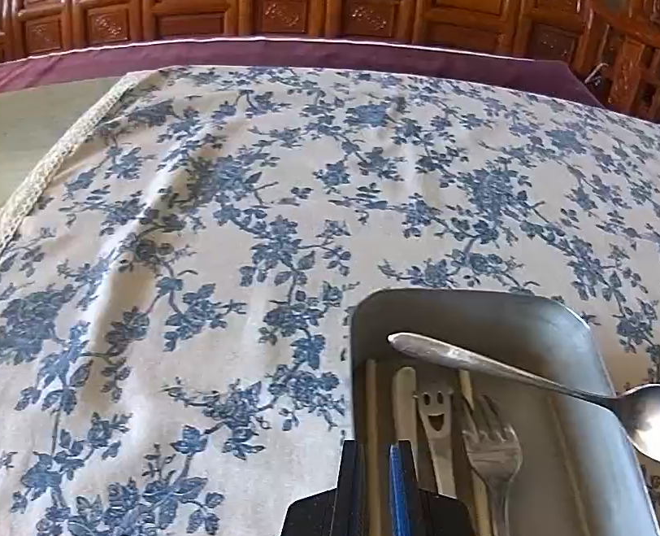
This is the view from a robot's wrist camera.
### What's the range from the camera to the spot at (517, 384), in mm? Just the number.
262

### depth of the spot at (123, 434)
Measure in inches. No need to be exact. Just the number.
9

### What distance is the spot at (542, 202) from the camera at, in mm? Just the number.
416

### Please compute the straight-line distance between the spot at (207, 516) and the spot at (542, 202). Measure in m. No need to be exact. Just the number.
0.37

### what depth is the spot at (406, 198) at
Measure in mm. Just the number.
402

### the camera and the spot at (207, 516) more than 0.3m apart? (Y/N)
N.

